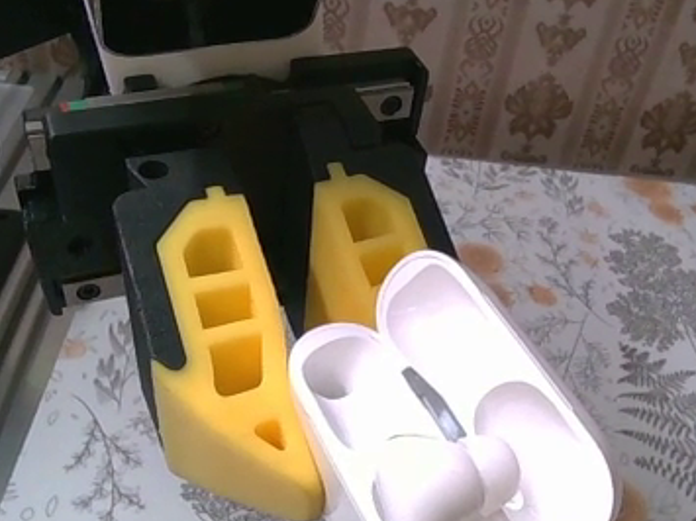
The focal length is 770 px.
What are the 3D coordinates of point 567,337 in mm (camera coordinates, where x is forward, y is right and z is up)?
(519, 152, -53)

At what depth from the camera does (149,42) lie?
0.518 feet

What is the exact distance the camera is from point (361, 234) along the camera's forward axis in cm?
16.8

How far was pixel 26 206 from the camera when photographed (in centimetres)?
17.7

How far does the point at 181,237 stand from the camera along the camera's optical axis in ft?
0.494

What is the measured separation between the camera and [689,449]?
1.488ft

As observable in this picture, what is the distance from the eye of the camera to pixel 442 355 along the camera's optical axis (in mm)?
136

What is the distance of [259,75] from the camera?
0.591ft

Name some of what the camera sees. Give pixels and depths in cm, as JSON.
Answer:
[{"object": "case", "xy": [522, 453], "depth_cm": 12.4}, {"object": "earbud", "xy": [444, 496], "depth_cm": 11.2}]

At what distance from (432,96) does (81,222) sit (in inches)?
23.62

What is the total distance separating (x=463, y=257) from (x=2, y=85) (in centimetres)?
43.3

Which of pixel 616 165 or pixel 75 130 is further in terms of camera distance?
pixel 616 165

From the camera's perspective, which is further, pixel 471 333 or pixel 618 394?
pixel 618 394

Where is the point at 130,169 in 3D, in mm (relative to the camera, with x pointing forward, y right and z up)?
(160, -44, 19)

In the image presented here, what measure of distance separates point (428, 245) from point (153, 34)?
2.75 inches

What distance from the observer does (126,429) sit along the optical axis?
16.68 inches

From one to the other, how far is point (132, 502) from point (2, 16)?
245mm

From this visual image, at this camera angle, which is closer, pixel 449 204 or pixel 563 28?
pixel 449 204
